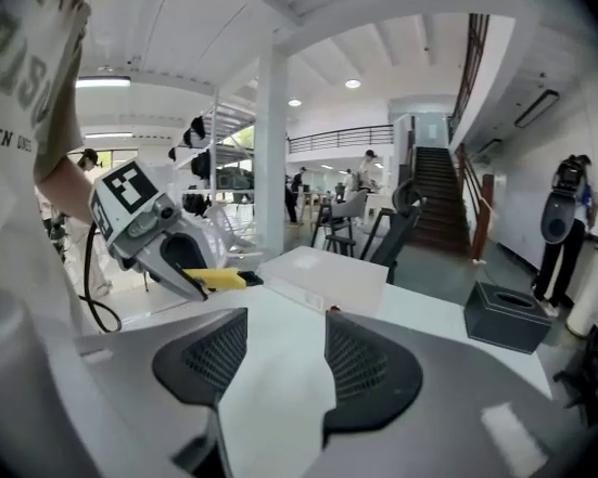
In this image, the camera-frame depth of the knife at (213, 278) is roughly 16.7 cm.
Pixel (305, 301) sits 38.0 cm from the camera.
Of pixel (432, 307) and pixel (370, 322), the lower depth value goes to pixel (370, 322).
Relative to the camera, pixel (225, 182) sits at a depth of 153.4 cm.
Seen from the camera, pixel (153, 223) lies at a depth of 15.6 cm.
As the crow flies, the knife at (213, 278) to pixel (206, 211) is 109.3 cm.
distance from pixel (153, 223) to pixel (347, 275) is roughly 43.0 cm
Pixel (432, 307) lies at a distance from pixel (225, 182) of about 180.3 cm.
